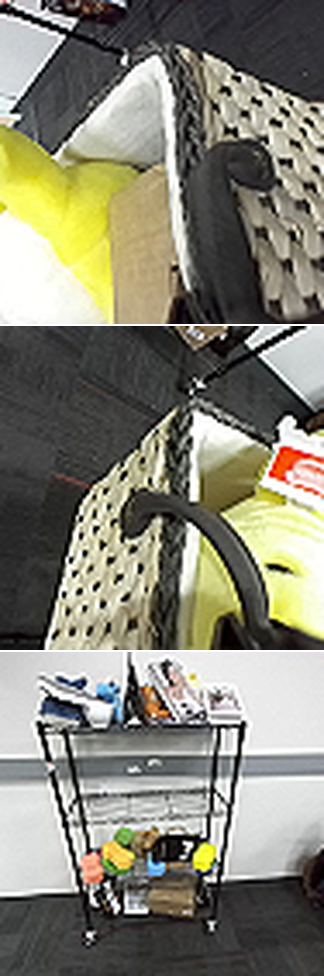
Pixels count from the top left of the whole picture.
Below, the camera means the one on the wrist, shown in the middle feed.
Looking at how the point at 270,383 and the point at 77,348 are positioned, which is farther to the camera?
the point at 270,383

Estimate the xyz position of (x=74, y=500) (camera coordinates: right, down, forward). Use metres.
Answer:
(-0.235, 0.033, 0.854)

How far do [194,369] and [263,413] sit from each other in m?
0.537

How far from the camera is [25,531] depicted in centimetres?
76.0

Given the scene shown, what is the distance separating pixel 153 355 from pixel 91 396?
34.8 centimetres

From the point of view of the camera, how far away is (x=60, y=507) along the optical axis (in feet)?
2.707

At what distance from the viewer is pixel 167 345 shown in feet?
3.986

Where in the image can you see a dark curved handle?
[236,548]

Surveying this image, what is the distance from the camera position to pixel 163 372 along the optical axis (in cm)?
117.9

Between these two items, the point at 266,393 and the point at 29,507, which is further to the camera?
the point at 266,393

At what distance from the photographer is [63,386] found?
0.896m

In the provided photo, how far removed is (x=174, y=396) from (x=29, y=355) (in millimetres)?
527

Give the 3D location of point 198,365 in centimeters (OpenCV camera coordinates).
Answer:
(15.6, -52.1, 132.1)

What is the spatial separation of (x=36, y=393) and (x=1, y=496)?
0.949 feet

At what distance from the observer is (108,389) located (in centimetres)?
99.5

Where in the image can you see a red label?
(315, 472)

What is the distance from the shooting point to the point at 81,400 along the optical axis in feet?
3.037

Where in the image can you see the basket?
(118, 575)

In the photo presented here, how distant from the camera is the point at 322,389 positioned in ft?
5.387
